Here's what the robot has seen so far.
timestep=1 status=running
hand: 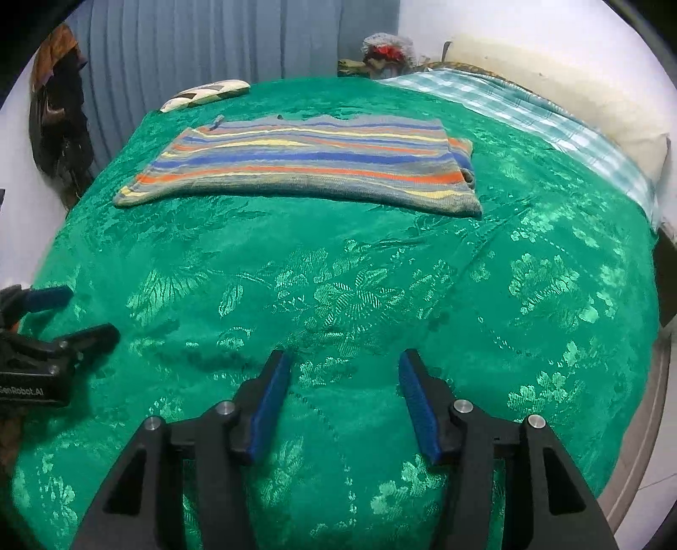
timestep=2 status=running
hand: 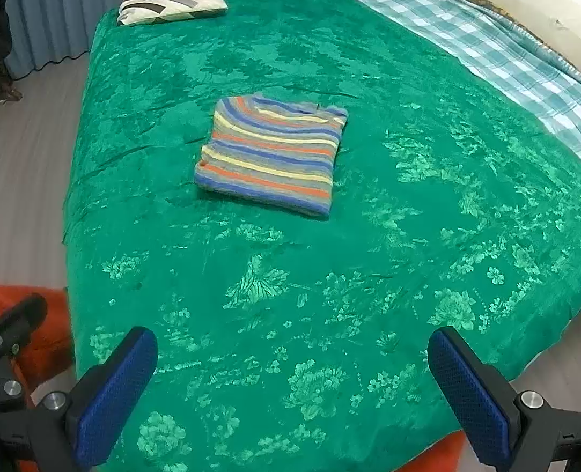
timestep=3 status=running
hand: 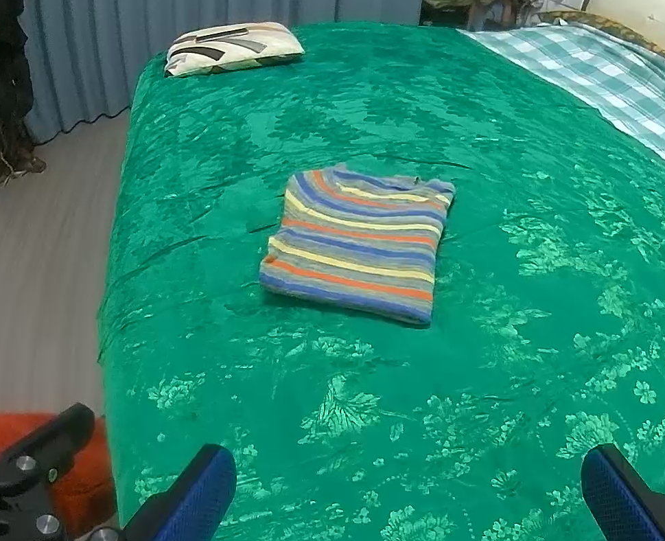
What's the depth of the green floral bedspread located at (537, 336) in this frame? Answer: The depth is 42.0 cm.
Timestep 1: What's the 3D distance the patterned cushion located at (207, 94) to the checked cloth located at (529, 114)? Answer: Estimated: 137.4 cm.
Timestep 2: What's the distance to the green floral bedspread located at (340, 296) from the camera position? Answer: Approximately 37.0 cm.
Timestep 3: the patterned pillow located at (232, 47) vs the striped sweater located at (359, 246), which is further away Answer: That's the patterned pillow.
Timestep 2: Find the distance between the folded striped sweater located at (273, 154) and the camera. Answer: I'd say 48.8 cm.
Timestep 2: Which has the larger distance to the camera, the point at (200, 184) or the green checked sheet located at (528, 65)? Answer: The more distant is the green checked sheet located at (528, 65).
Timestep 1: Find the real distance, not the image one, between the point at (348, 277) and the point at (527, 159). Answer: Best guess: 44.5 cm.
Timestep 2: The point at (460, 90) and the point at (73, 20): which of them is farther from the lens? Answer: The point at (73, 20) is more distant.
